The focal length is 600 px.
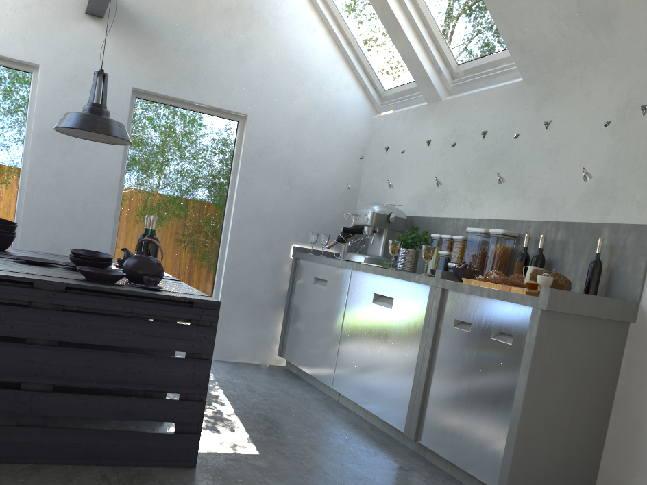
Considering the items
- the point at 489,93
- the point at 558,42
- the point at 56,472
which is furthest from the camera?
the point at 489,93

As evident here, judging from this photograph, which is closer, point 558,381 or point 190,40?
point 558,381

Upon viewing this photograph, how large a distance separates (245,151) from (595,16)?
2.70m

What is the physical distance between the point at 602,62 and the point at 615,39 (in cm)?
15

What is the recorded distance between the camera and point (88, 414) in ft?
8.03

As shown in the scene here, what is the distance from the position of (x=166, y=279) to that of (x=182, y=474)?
115 cm

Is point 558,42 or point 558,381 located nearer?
point 558,381

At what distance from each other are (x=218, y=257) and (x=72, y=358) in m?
2.77

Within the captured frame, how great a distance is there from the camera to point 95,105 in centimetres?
321

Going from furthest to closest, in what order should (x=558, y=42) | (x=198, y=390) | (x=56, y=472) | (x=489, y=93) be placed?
1. (x=489, y=93)
2. (x=558, y=42)
3. (x=198, y=390)
4. (x=56, y=472)

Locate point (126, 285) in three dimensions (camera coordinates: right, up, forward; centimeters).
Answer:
(-90, -20, 265)

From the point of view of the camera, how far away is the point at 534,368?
113 inches

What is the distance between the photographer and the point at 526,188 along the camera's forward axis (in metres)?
3.87

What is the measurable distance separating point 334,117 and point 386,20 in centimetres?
105

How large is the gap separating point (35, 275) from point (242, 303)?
9.27ft

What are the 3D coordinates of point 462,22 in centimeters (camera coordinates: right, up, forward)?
(94, 148, 437)

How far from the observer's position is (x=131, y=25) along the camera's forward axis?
466 cm

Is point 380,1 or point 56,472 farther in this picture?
point 380,1

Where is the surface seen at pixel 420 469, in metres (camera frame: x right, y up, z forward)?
(0.52, -1.25, 3.31)

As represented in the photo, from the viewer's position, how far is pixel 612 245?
327 centimetres

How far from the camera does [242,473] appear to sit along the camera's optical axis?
273cm

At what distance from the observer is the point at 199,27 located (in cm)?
490

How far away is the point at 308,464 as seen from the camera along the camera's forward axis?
3.03m
